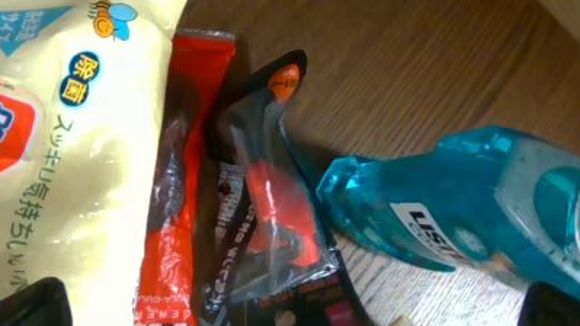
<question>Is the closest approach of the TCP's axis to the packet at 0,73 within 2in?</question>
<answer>no</answer>
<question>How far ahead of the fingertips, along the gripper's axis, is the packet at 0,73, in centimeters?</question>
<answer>7.8</answer>
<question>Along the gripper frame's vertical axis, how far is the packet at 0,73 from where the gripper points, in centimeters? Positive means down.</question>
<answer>-2.4</answer>
